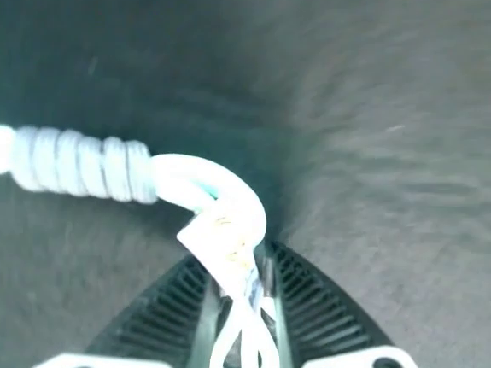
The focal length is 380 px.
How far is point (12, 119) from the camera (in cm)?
11.2
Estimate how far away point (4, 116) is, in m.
0.111
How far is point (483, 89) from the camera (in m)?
0.118
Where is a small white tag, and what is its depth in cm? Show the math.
Position in the image: (217, 236)
Edges: (200, 214), (256, 277)
Apparent size = √((256 − 200)² + (277 − 214)²) = 84 px
True size ≈ 2.7 cm
Depth = focal length × true size ÷ apparent size = 380 × 2.7 ÷ 84 = 12.2 cm
